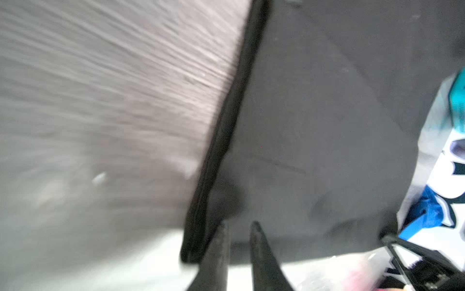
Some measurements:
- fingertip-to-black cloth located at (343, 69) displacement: Right 7.3 cm, up 7.8 cm and forward 5.8 cm
